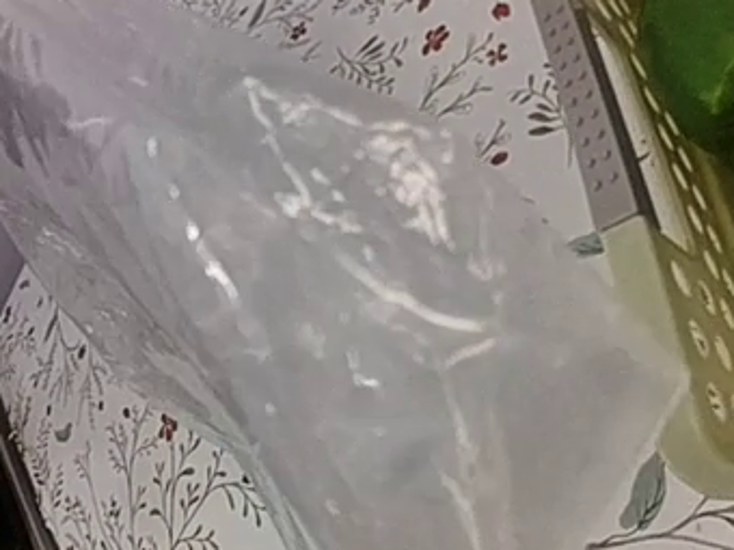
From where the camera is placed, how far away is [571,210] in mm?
263

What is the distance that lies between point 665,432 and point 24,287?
2.057 feet

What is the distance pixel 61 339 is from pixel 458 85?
36.9 centimetres

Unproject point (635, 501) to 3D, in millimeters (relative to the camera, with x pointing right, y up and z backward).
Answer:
(82, -71, -211)

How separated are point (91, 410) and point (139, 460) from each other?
80 mm

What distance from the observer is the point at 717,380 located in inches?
5.58

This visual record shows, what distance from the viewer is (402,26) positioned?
37.5 centimetres

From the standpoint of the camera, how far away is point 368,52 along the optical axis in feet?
1.272

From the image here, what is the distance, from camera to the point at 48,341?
55.1 cm

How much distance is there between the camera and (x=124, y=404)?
43.3cm

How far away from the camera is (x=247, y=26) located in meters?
0.503

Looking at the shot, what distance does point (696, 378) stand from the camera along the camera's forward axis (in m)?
0.132

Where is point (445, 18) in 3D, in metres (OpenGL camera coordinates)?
(0.039, 0.129, -0.353)

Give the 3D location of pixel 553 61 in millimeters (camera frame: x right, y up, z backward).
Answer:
(48, 55, -179)

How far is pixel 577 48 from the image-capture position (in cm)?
17.5
